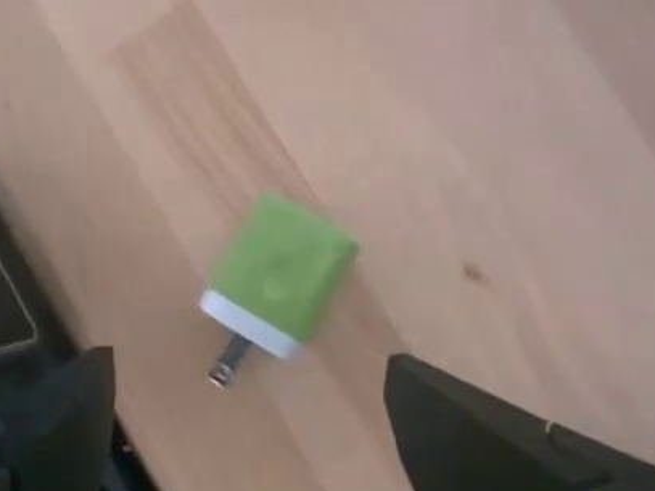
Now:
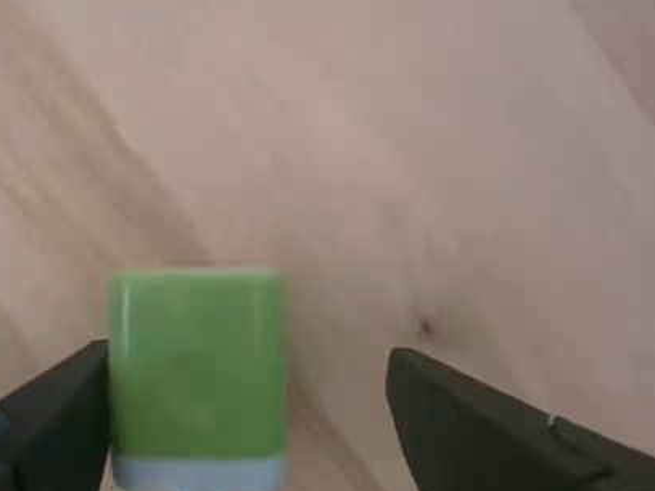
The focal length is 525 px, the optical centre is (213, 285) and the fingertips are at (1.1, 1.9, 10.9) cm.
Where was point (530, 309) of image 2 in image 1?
[546, 267]
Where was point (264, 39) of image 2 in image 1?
[371, 68]
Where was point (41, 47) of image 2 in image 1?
[220, 63]
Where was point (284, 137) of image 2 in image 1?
[380, 134]
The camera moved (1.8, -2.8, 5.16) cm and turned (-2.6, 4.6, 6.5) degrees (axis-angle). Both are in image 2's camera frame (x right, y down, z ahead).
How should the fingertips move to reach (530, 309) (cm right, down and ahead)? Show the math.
Match in image 1: (546, 267)
Lens distortion: small
Without the rotation = (546, 267) rotated by (2.6, -4.6, -6.5) degrees = (486, 211)
Shift in y = 211 - 309 = -98 px
Pixels from centre = 211 - 285 = -74 px
Depth = (focal length * move down - pixels from centre * move ahead) / shift = (525 * (-2.8) - (-74) * 5.16) / (-98) = (-1470 - (-381.84)) / (-98) = -1088.16 / (-98) = 11.1 cm
Right of the camera = (x - centre x) * depth / focal length = (530 - 213) * 11.1 / 525 = 6.7 cm
Down from the camera = (y - centre y) * depth / focal length = (309 - 285) * 11.1 / 525 = 0.5 cm
Offset = (right, down, depth) - fingertips = (6.7, 0.5, 11.1) - (1.1, 1.9, 10.9) = (5.6, -1.4, 0.2) cm
Between the fingers? no
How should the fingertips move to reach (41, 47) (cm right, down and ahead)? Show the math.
Match in image 1: (220, 63)
Lens distortion: small
Without the rotation = (220, 63) rotated by (2.6, -4.6, -6.5) degrees = (150, 36)
Shift in x = 150 - 41 = 109 px
Pixels from centre = 150 - 213 = -63 px
Depth = (focal length * move right - pixels from centre * move ahead) / shift = (525 * 1.8 - (-63) * 5.16) / 109 = (945 - (-325.08)) / 109 = 1270.08 / 109 = 11.7 cm
Right of the camera = (x - centre x) * depth / focal length = (41 - 213) * 11.7 / 525 = -3.8 cm
Down from the camera = (y - centre y) * depth / focal length = (47 - 285) * 11.7 / 525 = -5.3 cm
Offset = (right, down, depth) - fingertips = (-3.8, -5.3, 11.7) - (1.1, 1.9, 10.9) = (-4.9, -7.2, 0.8) cm
Between the fingers? no
